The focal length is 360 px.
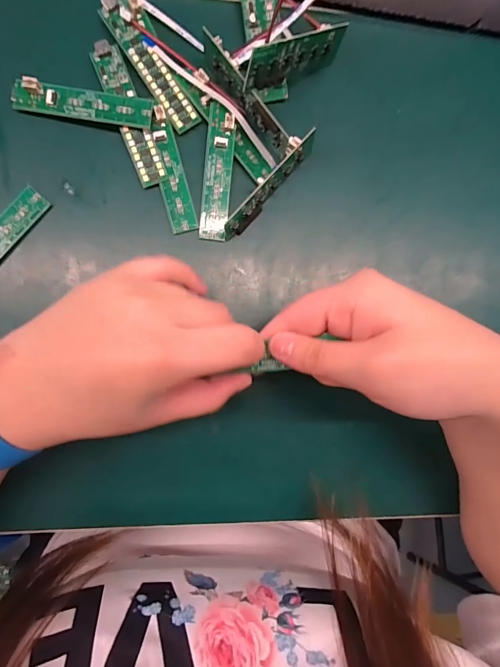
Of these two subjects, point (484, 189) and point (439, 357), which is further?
point (484, 189)

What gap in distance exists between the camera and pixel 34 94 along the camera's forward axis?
21.3 centimetres

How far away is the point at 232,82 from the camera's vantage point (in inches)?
8.86

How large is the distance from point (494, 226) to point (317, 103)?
15.3 cm

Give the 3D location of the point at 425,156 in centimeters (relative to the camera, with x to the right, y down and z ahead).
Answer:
(12.2, -12.4, 26.1)

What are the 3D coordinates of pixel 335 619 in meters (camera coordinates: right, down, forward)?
(0.043, 0.146, 0.177)

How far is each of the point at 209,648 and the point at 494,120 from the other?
370mm

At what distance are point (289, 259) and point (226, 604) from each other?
206 mm

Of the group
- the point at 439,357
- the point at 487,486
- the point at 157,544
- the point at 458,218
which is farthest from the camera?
the point at 458,218

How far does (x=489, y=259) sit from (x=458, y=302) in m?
0.040

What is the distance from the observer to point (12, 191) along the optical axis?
218 millimetres

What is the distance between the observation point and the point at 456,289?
0.264 metres

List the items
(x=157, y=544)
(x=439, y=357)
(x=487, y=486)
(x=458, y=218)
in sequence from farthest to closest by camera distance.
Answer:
(x=458, y=218) → (x=157, y=544) → (x=487, y=486) → (x=439, y=357)

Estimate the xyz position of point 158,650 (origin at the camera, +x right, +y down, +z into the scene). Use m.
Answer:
(-0.042, 0.146, 0.155)

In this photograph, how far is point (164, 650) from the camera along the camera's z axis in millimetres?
156

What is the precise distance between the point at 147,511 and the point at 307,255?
0.719 ft

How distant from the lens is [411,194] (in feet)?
0.852

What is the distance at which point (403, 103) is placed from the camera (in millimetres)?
258

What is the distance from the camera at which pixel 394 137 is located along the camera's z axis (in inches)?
10.14

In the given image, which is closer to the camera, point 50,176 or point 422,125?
point 50,176

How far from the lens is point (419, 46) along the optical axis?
25.7cm

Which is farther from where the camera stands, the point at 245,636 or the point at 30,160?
the point at 30,160

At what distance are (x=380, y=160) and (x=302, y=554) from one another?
0.277 m
